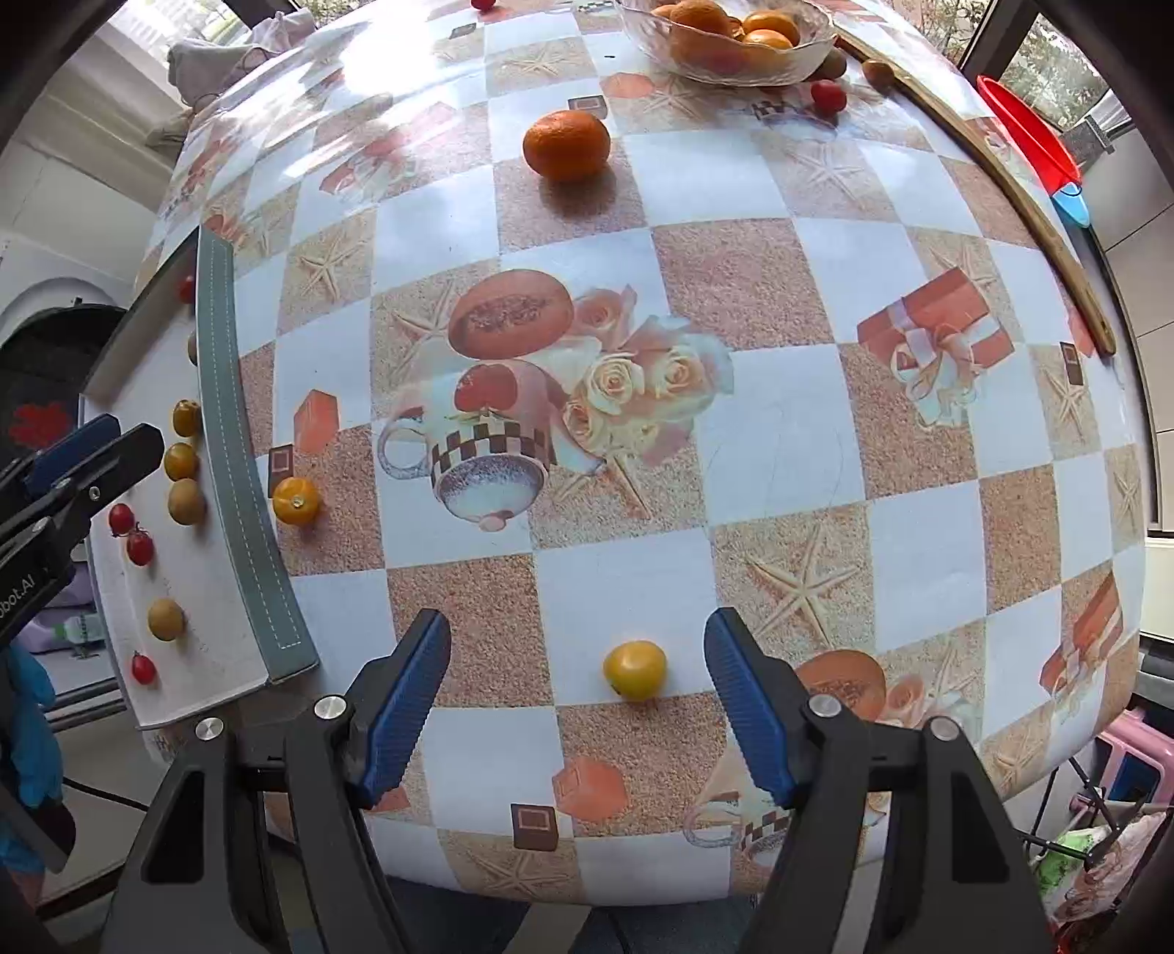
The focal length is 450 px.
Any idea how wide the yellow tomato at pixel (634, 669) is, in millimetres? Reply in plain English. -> Side to side, the width of the yellow tomato at pixel (634, 669) is about 23 mm.
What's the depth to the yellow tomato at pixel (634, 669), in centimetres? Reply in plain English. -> The z-distance from the camera to the yellow tomato at pixel (634, 669) is 14.7 cm.
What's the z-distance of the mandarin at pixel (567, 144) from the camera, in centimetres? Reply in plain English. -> Relative to the camera, the mandarin at pixel (567, 144) sits at a depth of 14.4 cm.
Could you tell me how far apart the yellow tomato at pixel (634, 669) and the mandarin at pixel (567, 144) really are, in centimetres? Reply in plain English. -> The 3D distance between the yellow tomato at pixel (634, 669) and the mandarin at pixel (567, 144) comes to 20.6 cm.
